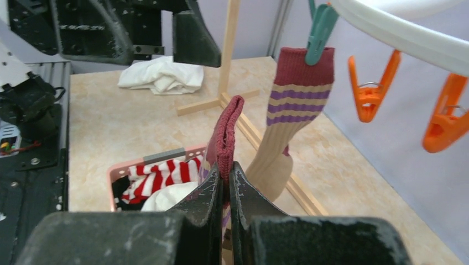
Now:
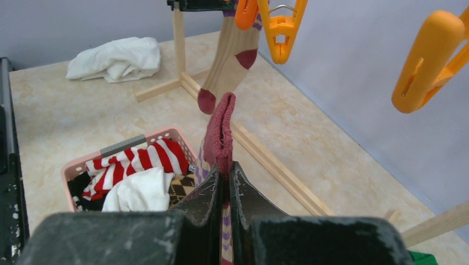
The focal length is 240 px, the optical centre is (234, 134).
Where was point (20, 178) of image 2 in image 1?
[66, 172]
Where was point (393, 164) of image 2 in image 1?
[429, 213]
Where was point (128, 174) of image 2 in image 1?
[166, 184]
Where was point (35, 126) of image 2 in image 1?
[85, 126]
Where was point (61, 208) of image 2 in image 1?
[98, 207]
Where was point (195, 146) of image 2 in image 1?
hidden
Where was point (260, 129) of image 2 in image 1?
[292, 157]
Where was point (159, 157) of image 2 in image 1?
[197, 172]
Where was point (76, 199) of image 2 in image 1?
[117, 201]
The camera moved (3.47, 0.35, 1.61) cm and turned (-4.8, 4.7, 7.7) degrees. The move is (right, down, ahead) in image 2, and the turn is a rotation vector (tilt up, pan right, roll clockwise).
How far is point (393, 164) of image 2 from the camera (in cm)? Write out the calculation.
In image 1: (429, 213)
Lens distortion: small
Corrected for the turn = (429, 213) rotated by (4.8, -4.7, -7.7) degrees = (402, 164)
Shift in x = 402 - 393 = 9 px, too small to triangulate
Depth ≈ 58.2 cm
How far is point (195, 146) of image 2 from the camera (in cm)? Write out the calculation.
In image 1: hidden, so can't triangulate
Depth ≈ 55.5 cm
